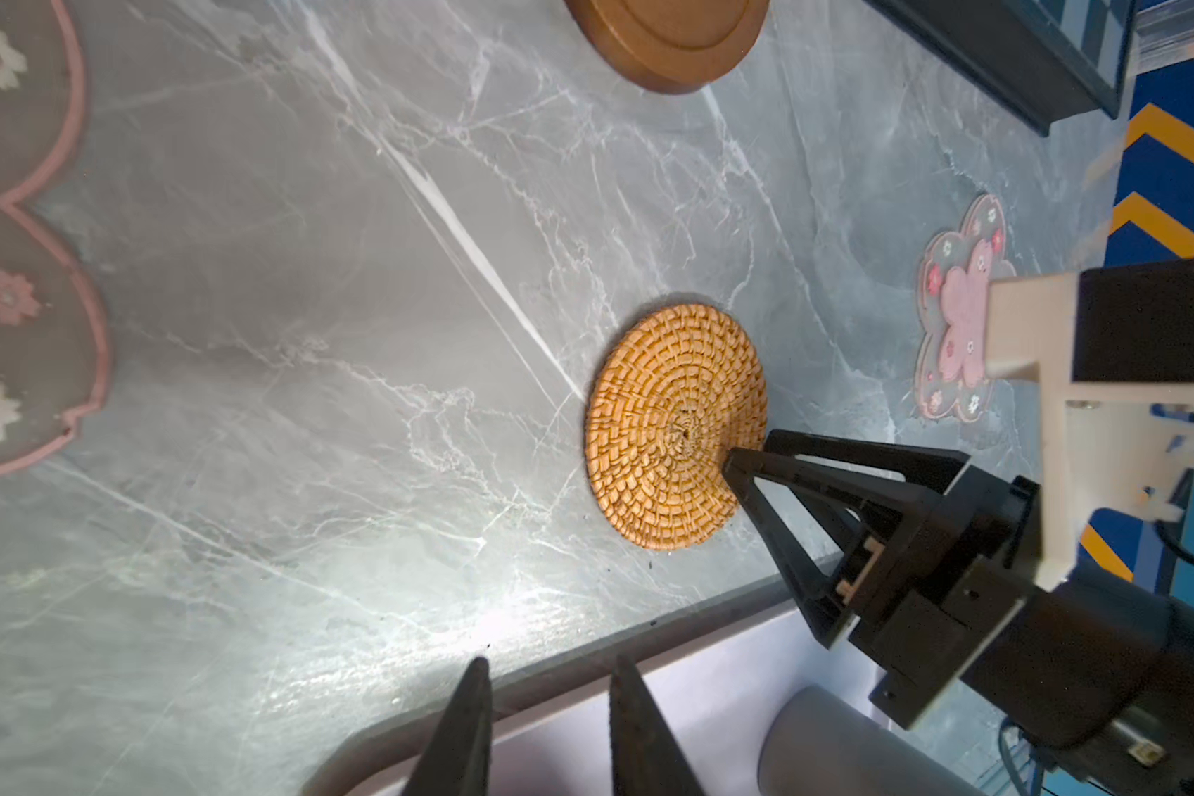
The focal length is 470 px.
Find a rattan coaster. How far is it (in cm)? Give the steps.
Pixel: (678, 397)
Endpoints: (628, 538), (719, 312)
Apparent span = √((719 − 628)² + (538 − 312)²) = 244 px
True span ≈ 10.4 cm
Distance = focal length × true span / apparent span = 470 × 10.4 / 244 = 20.0 cm
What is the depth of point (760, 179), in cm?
22.3
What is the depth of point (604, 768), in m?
0.223
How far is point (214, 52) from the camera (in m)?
0.124
